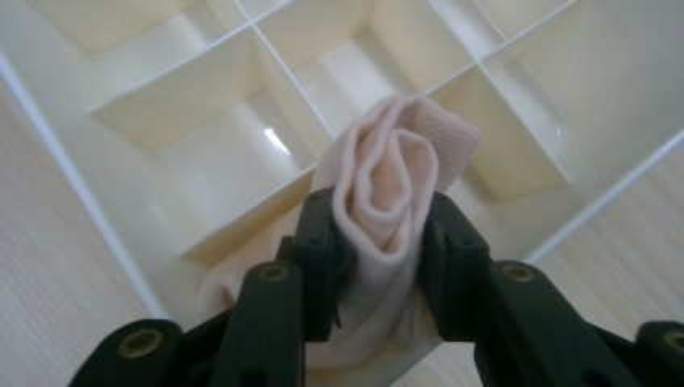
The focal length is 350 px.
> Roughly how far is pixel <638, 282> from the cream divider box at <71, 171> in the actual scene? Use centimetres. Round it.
Around 25 centimeters, point to point.
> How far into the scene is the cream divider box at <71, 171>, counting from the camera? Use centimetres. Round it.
9 centimeters.
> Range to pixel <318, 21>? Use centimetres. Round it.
About 16 centimeters from the camera.
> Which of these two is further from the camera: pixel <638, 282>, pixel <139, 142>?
My answer is pixel <638, 282>.
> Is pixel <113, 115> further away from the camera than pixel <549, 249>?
yes
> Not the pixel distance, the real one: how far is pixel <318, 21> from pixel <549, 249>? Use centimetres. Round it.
Roughly 13 centimeters in a straight line.
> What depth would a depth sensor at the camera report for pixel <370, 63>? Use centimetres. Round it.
18 centimeters from the camera.
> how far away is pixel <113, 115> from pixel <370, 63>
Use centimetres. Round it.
Close to 12 centimeters.
